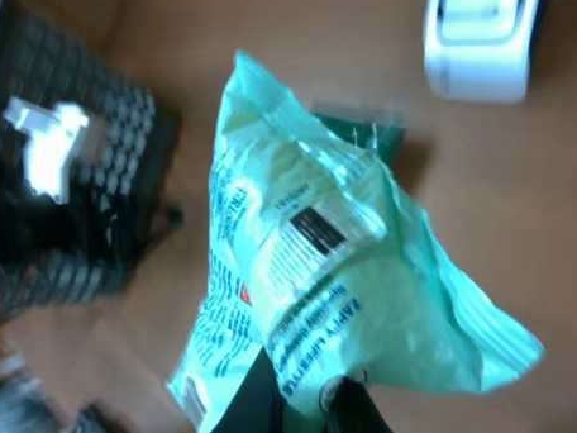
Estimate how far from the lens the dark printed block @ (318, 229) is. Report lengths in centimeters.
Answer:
About 7 centimeters.
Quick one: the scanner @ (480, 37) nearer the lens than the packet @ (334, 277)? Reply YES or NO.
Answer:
NO
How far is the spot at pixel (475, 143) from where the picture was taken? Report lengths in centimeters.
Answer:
That's 38 centimeters.
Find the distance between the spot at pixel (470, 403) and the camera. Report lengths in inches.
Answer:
About 13 inches.
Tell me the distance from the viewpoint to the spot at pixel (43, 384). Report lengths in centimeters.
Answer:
I'd say 73 centimeters.
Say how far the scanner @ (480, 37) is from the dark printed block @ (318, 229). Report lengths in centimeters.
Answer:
34 centimeters
